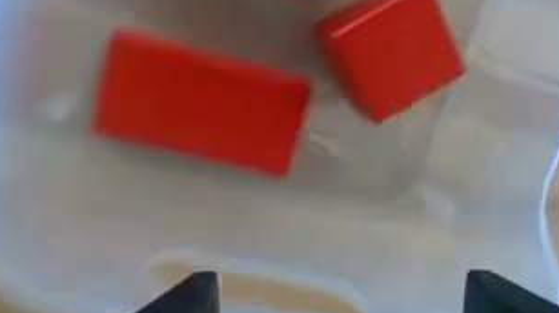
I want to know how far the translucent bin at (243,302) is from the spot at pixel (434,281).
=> Straight line: 8 cm.
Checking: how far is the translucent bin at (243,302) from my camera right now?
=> The translucent bin at (243,302) sits about 22 cm away.
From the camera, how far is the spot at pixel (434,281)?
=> It's 23 cm away.
